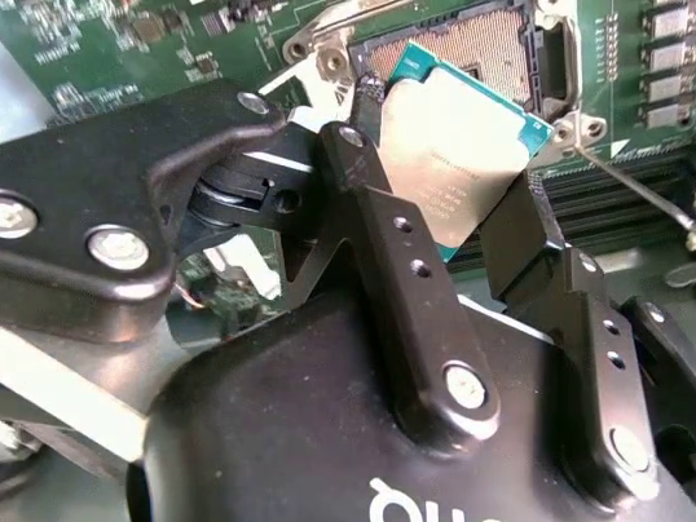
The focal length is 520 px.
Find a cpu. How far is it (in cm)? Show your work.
Location: (457, 140)
Edge pixels: (387, 98), (501, 196)
Size in the image = √((501 - 387)² + (196 - 98)²) = 150 px
True size ≈ 4.0 cm
Depth = focal length · true size / size in the image = 520 · 4.0 / 150 = 13.9 cm
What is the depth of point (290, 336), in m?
0.063
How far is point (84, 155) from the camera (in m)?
0.065
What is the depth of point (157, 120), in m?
0.078
